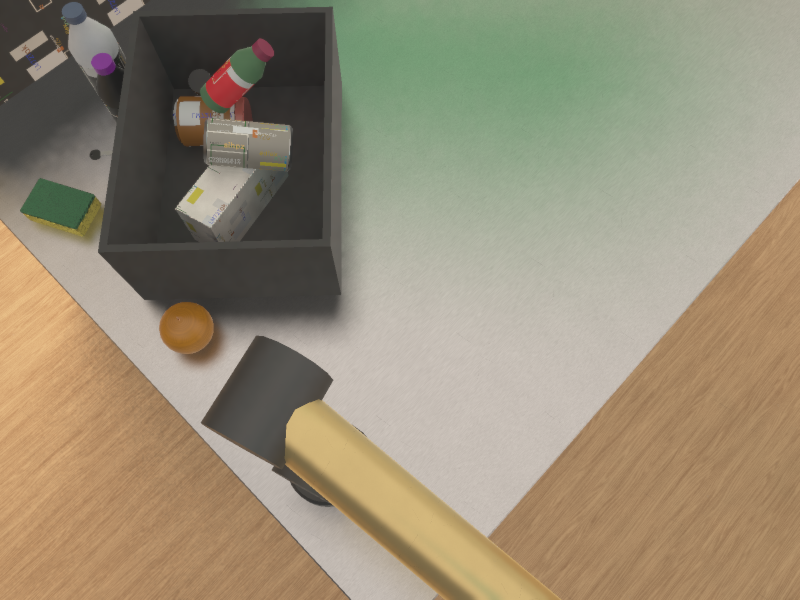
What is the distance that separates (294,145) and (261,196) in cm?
12.8

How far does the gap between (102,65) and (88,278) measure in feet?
1.04

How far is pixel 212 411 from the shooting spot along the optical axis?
22.72 inches

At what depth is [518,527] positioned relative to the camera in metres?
1.66

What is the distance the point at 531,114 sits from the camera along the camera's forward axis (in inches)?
45.30

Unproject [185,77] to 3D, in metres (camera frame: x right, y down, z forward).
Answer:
(-0.362, -0.376, 1.139)

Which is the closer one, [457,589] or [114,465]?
[457,589]

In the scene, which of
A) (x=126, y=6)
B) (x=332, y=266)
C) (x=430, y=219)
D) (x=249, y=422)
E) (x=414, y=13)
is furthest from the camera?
(x=126, y=6)

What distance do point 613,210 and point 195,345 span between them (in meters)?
0.68

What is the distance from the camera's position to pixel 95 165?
3.654ft

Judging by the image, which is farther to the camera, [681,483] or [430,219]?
[681,483]

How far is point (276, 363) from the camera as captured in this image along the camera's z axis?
0.58 metres

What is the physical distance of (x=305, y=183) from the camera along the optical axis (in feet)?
3.60

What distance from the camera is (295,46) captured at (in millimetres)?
1078

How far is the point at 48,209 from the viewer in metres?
1.05

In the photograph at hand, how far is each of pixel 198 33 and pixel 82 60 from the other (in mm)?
177

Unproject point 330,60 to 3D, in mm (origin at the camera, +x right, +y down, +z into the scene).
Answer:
(-101, -348, 980)
